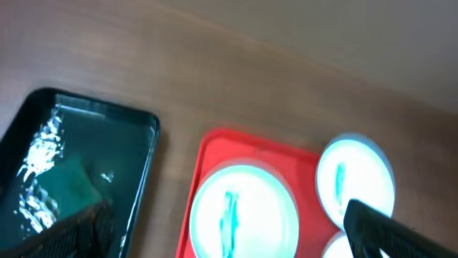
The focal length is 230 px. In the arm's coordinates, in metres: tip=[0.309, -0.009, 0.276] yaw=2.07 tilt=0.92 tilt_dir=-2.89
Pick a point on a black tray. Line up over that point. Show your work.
Black tray: pixel (70, 125)
Where the gripper would land: (169, 226)
Offset right in the picture ≈ -0.168 m
Offset up in the picture ≈ 0.142 m
Picture right, in the arm's axes = (cos(yaw), sin(yaw)) = (cos(2.07), sin(2.07)) = (-0.479, 0.878)
Picture up, in the arm's axes = (-sin(yaw), cos(yaw)) = (-0.878, -0.479)
Move = offset right · picture right + offset up · picture up = -0.168 · (-0.479, 0.878) + 0.142 · (-0.878, -0.479) = (-0.044, -0.216) m
Target = tip + move = (0.309, -0.009) + (-0.044, -0.216) = (0.265, -0.225) m
Length of the move = √((-0.044)² + (-0.216)²) = 0.220 m
Already lined up (within 0.02 m)? 0.220 ≥ 0.02, so no
